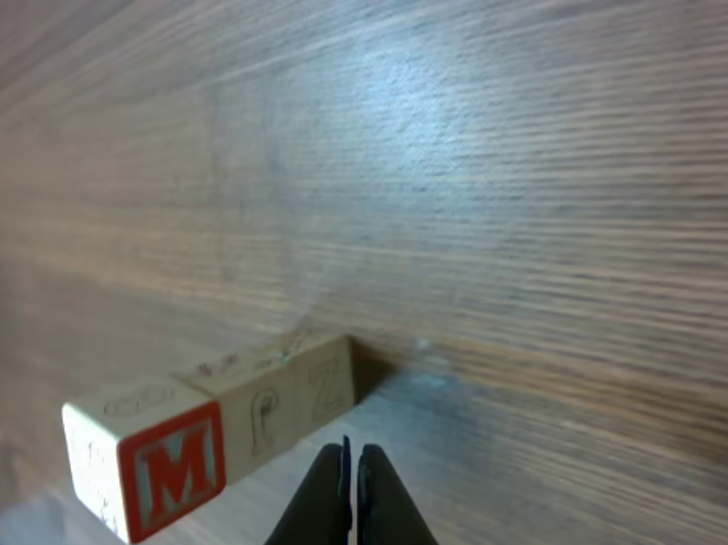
[request] Does a 2 centimetres opening suffice to grasp the whitish wooden cube at <143, 429> across its width? Answer yes or no.
[reply] no
[request] From this vantage point, how far off is the whitish wooden cube at <143, 429> (cm)? Number only.
[reply] 12.5
